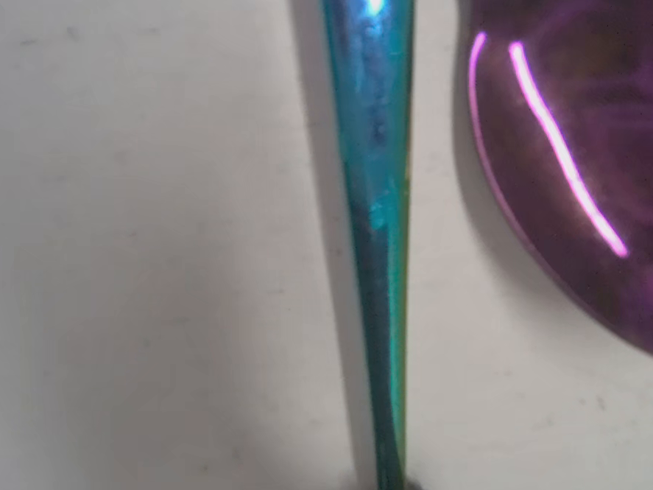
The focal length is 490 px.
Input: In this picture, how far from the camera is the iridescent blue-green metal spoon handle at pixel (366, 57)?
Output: About 2.4 inches.
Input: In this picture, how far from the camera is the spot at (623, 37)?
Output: About 2.2 inches.
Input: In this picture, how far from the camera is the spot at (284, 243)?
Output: About 3.1 inches.
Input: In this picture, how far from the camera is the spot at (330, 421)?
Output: About 3.6 inches.
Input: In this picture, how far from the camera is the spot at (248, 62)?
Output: About 2.6 inches.
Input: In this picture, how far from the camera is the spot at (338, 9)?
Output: About 2.3 inches.
